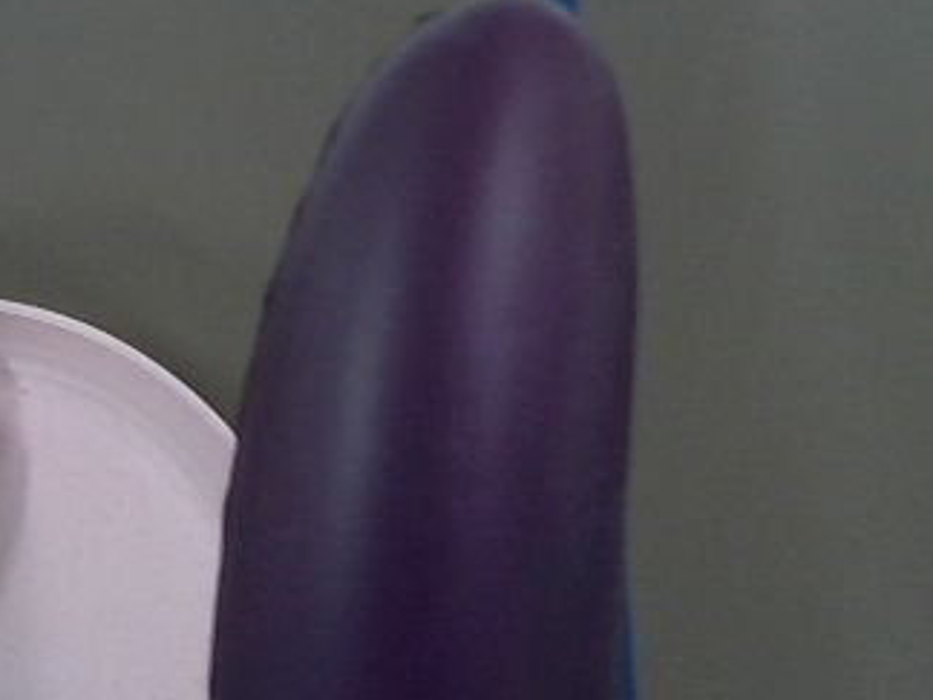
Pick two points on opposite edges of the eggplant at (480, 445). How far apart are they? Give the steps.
Actual span ≈ 3.9 cm
Opposite edges: (236, 437), (630, 451)
Span in the image = √((630 − 236)² + (451 − 437)²) = 394 px
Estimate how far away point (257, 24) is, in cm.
37.0
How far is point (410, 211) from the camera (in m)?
0.129
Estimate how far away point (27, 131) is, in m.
0.376
